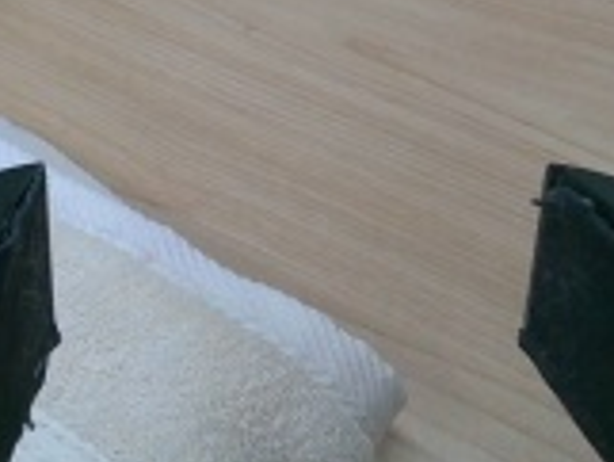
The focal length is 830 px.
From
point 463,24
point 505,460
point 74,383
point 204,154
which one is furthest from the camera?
point 463,24

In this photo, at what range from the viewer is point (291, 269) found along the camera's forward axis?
0.231 meters

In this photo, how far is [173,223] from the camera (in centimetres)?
24.0

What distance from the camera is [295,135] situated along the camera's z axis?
0.261 m

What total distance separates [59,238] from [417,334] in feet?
0.309

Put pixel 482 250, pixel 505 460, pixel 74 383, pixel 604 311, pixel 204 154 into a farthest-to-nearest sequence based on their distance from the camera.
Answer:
pixel 204 154
pixel 482 250
pixel 505 460
pixel 74 383
pixel 604 311

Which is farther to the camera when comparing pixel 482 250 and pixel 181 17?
pixel 181 17

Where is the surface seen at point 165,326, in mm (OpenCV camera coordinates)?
(-30, 20, 173)

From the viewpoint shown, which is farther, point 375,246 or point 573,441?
point 375,246

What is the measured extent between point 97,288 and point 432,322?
0.090 meters

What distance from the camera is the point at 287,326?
17.9 centimetres

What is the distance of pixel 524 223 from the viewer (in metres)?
0.241

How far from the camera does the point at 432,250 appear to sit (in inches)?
9.26

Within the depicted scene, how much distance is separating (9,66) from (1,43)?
0.014 m

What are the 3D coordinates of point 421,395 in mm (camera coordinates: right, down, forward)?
(27, 39, 209)

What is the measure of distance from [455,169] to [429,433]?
8.3cm

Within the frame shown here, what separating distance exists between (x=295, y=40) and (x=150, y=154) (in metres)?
0.070

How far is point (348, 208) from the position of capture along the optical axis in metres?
0.243

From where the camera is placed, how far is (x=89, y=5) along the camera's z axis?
30.1 centimetres

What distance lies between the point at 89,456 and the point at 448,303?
104 millimetres

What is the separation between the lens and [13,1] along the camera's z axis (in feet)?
0.992

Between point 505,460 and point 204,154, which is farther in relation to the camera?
point 204,154

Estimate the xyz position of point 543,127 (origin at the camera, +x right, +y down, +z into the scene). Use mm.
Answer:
(72, -32, 263)
